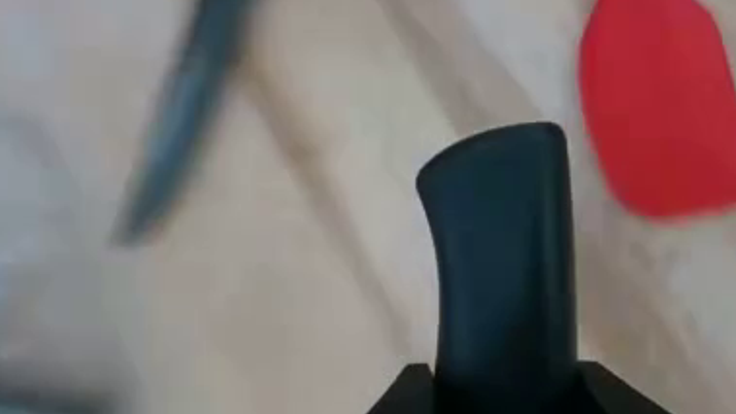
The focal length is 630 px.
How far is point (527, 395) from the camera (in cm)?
9.2
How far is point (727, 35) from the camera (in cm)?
15.6
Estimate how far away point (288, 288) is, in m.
0.179
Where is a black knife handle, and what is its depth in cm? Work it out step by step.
Location: (498, 290)
Opposite edges: (435, 378), (575, 369)
Apparent span = √((575 − 435)² + (378 − 369)²) = 140 px
True span ≈ 2.1 cm
Depth = focal length × true span / apparent span = 630 × 2.1 / 140 = 9.4 cm
